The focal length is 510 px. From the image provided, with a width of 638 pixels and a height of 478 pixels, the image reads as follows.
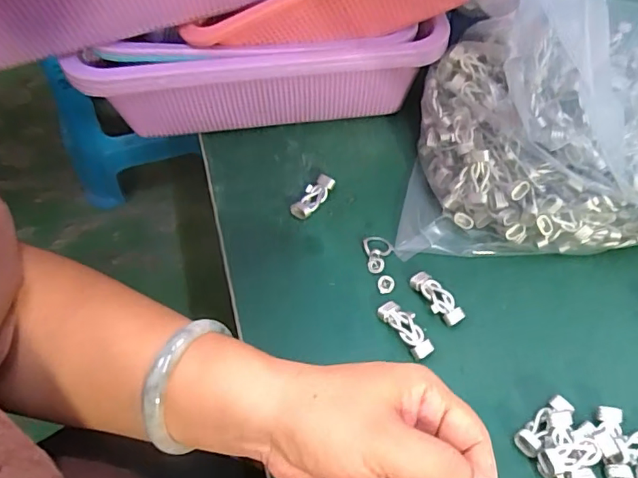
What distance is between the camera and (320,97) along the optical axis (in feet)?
1.438

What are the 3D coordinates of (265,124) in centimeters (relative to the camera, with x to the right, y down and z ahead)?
(-4.8, -10.3, 47.2)

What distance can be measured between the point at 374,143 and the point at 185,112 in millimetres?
166

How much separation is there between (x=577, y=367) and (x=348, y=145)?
0.266m

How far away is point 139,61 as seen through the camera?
400 millimetres

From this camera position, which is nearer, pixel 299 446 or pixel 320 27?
pixel 299 446

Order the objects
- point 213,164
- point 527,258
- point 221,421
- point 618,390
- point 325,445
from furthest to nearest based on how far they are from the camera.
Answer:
1. point 213,164
2. point 527,258
3. point 618,390
4. point 221,421
5. point 325,445

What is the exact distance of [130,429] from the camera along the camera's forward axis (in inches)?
11.14

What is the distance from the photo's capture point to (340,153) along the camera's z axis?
0.465 meters

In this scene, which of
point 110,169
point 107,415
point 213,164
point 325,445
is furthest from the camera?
point 110,169

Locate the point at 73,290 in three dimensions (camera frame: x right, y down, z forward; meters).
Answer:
(-0.131, 0.028, 0.285)

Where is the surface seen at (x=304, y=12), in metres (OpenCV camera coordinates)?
(-0.009, -0.159, 0.367)

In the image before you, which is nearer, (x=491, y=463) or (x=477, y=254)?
(x=491, y=463)

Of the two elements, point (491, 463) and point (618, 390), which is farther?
point (618, 390)

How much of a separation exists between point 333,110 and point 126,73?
0.561 feet

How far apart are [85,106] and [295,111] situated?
0.910m

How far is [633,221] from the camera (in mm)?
364

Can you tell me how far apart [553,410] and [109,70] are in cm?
38.2

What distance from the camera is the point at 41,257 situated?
30.2 centimetres

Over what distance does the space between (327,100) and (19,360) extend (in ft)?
0.978

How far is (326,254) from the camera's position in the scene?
1.288ft

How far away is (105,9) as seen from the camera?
0.360 metres

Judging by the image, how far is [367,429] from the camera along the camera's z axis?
0.696 feet
